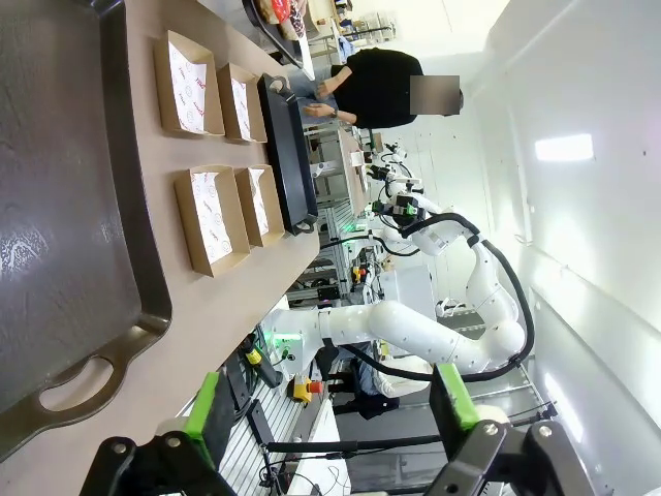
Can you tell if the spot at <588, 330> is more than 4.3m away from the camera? No.
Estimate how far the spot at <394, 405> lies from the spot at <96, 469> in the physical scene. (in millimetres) 3412mm.
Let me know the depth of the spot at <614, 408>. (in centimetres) 216.1cm.
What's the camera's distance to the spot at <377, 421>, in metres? 3.676m.
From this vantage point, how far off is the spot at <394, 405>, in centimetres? 315.5cm.
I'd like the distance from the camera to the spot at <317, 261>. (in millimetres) 2636mm.
